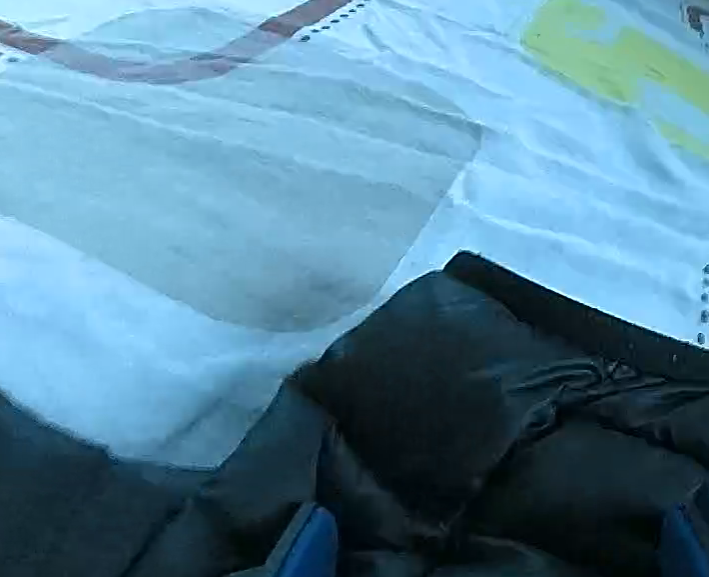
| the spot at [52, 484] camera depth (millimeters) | 118 |
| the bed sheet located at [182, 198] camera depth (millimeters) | 187 |
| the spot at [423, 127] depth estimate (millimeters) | 240 |
